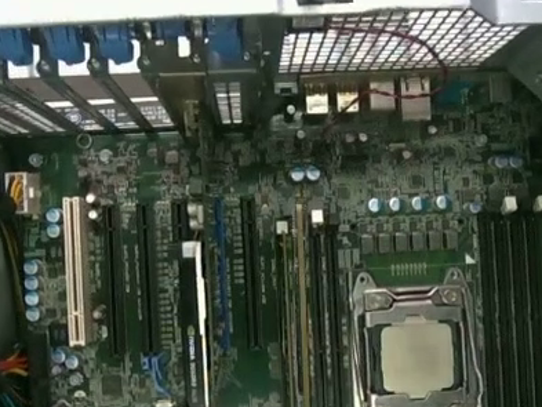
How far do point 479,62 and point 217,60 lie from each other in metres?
0.155

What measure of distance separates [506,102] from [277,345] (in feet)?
0.675

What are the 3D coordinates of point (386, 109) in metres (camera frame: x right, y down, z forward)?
(0.065, -0.052, 0.310)

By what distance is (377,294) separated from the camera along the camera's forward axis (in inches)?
12.86

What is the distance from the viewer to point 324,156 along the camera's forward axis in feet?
1.097

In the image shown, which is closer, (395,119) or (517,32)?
(517,32)

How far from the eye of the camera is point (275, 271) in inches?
12.93

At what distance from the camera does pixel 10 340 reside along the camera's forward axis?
30.7 cm

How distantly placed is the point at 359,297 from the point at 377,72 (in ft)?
0.429

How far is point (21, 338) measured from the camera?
31.1 centimetres

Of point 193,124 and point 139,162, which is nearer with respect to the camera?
point 193,124

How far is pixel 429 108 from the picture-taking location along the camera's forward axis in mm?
309

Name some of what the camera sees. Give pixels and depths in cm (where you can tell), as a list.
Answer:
- ram (304, 349)
- CPU socket (414, 355): 32.0 cm

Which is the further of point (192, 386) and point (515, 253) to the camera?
point (515, 253)

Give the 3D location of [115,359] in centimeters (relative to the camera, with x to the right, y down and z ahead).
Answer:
(-9.3, 9.3, 32.1)

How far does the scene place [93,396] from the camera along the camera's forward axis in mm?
319

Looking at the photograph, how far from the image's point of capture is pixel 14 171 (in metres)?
0.328

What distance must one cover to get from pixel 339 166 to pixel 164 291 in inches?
5.10
